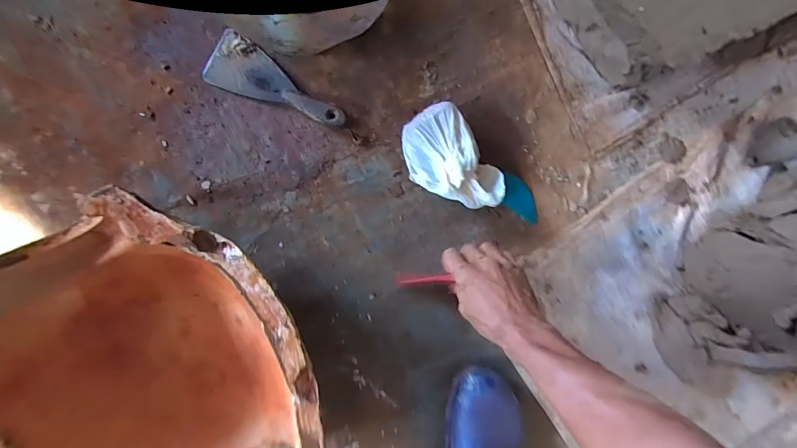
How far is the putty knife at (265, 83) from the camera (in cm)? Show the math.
Opposite edges: (212, 52), (344, 125)
Physical size across the line of sight ≈ 19.3 cm
Size in the image = √((344 - 212)² + (125 - 52)²) = 151 px
Focal length ≈ 380 px
Depth = focal length · physical size / size in the image = 380 · 19.3 / 151 = 48.6 cm
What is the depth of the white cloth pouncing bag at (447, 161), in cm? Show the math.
Opposite edges: (426, 107), (495, 207)
Physical size across the line of sight ≈ 15.9 cm
Size in the image = √((495 - 426)² + (207 - 107)²) = 121 px
Depth = focal length · physical size / size in the image = 380 · 15.9 / 121 = 49.9 cm
